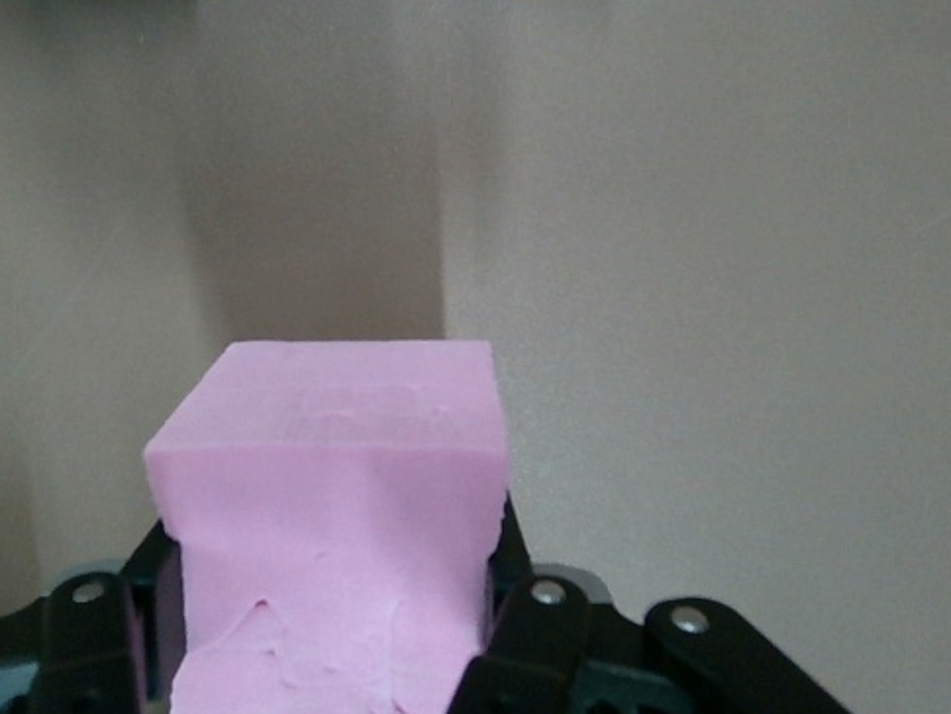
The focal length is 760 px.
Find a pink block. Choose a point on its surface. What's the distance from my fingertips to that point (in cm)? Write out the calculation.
Where the fingertips would meet: at (342, 550), depth: about 16.4 cm
Pink block: at (330, 475), depth: about 12.4 cm
Ahead = object depth - fingertip depth = 12.4 - 16.4 = -4.0 cm
Right of the fingertips: about 0.1 cm
Down from the fingertips: about -2.8 cm
Total distance = sqrt(ahead^2 + right^2 + down^2) = sqrt((-4.0)^2 + 0.1^2 + (-2.8)^2) = 4.9 cm
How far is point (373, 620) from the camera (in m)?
0.129
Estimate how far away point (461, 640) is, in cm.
12.9
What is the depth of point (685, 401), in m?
0.238
